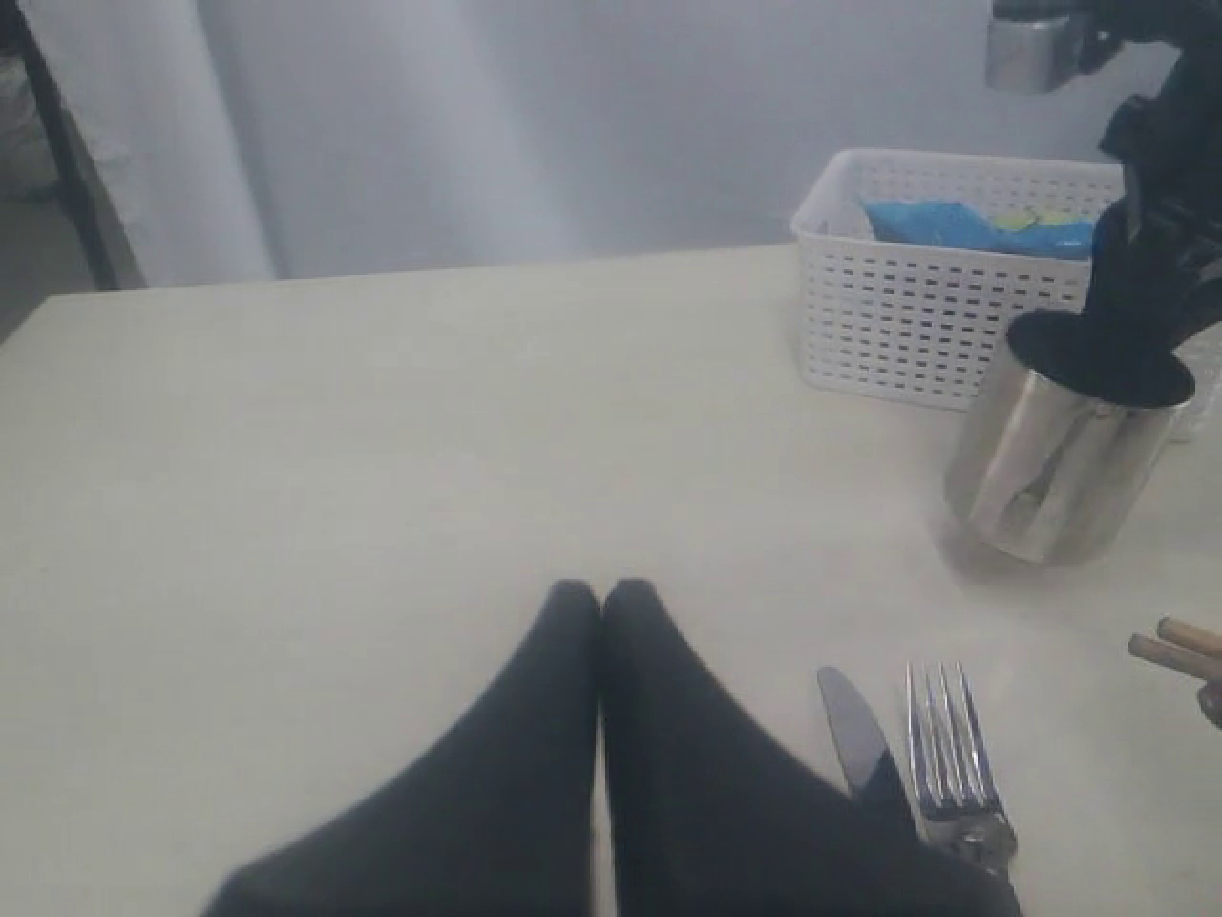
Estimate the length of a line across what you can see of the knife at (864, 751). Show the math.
Real size ≈ 1.6 cm
Edge pixels: (841, 759), (886, 744)
Apparent size = √((886 - 841)² + (759 - 744)²) = 47 px
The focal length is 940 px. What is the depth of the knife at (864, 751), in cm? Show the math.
Depth = focal length · real size / apparent size = 940 · 1.6 / 47 = 32.0 cm
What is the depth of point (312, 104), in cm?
74.1
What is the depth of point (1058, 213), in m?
0.546
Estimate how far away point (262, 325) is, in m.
0.624
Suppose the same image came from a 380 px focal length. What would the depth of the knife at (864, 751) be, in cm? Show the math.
Depth = focal length · real size / apparent size = 380 · 1.6 / 47 = 12.9 cm
